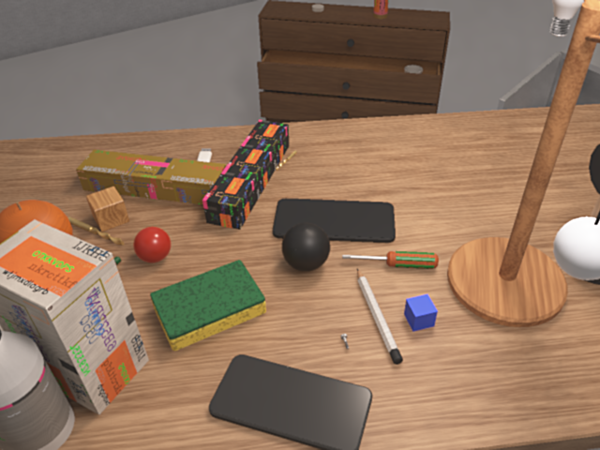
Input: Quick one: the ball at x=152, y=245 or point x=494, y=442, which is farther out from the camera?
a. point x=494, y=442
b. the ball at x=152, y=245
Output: b
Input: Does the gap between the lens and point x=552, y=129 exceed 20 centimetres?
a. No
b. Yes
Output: b
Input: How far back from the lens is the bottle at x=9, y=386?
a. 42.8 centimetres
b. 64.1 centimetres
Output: a
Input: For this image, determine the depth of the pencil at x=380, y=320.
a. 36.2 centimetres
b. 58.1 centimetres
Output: b
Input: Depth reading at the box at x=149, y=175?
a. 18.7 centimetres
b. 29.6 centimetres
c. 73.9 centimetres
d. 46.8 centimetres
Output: c
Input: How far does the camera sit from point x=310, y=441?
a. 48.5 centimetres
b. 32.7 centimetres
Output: a
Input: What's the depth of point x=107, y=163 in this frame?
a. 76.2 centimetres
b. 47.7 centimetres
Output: a
